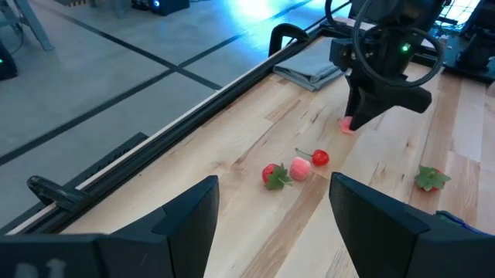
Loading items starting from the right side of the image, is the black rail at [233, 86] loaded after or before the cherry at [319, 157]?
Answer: after
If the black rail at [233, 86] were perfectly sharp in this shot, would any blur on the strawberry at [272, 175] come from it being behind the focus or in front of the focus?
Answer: in front of the focus
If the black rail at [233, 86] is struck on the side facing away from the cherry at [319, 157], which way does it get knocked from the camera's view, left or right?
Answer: right
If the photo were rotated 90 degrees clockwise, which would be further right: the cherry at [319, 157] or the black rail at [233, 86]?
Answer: the black rail
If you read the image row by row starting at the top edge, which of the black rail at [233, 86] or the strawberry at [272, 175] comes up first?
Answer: the black rail
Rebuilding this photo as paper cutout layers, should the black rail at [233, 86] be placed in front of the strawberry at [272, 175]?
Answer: no
